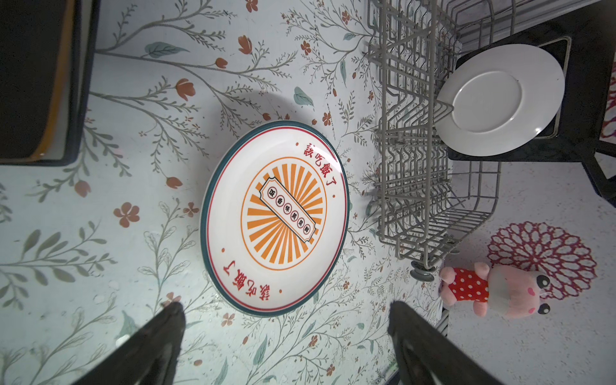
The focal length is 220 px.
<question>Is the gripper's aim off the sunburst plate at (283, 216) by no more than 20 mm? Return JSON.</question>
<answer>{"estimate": false}</answer>
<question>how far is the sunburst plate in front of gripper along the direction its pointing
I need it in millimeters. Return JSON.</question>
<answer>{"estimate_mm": 124}</answer>
